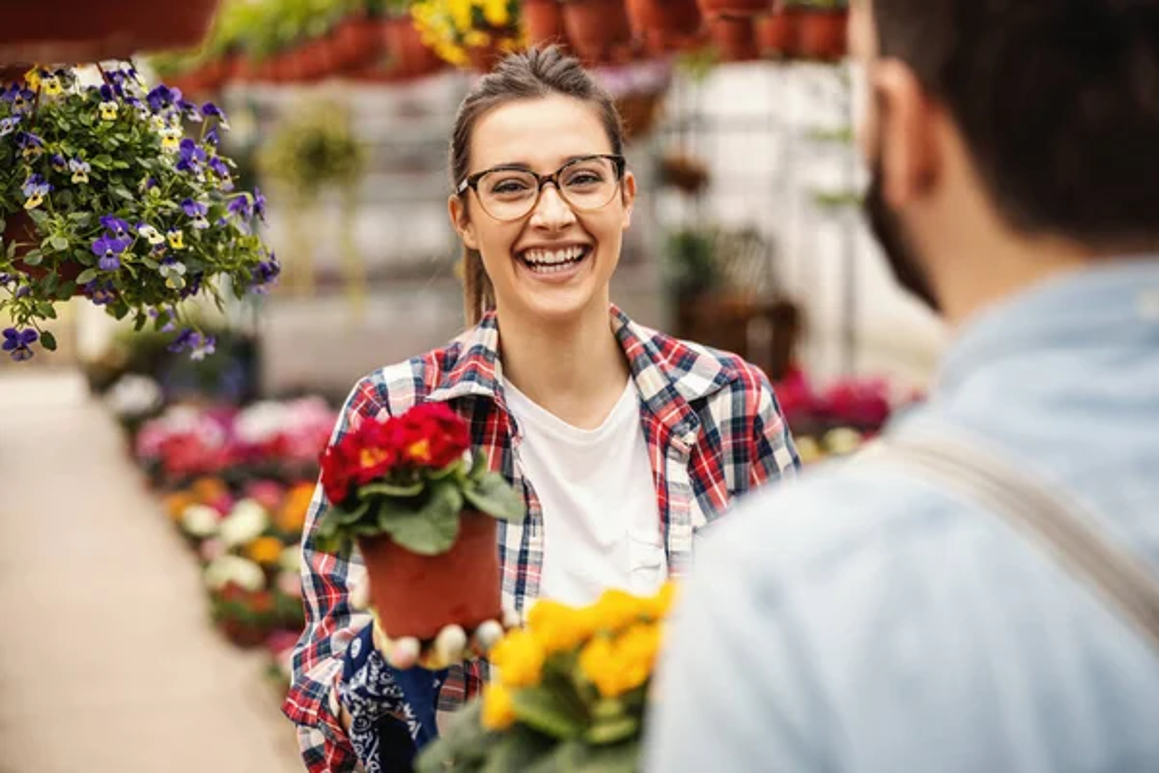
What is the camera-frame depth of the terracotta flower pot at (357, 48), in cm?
539.8
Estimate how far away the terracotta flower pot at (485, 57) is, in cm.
370.9
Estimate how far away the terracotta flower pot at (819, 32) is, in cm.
403.9
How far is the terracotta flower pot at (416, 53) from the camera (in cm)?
503.1
